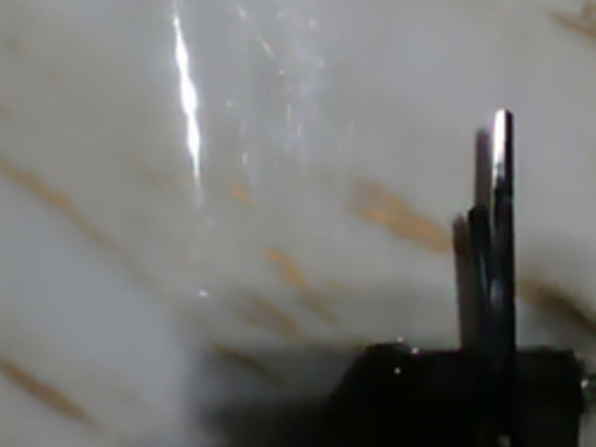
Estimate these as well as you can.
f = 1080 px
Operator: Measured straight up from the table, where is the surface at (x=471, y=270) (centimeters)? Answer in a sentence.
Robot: It's 0.0 cm up.
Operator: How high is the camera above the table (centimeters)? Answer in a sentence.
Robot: The camera is at 39.5 cm.
